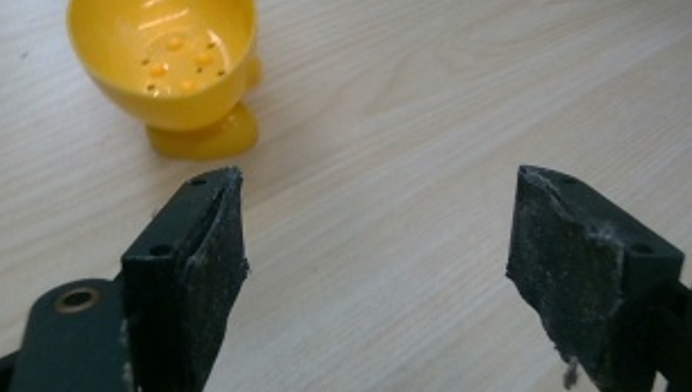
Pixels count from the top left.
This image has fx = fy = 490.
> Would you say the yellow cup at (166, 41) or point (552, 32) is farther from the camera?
Point (552, 32).
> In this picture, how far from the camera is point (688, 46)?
Around 283 millimetres.
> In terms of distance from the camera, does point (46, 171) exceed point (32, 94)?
No.
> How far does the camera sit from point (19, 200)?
Around 203 millimetres.
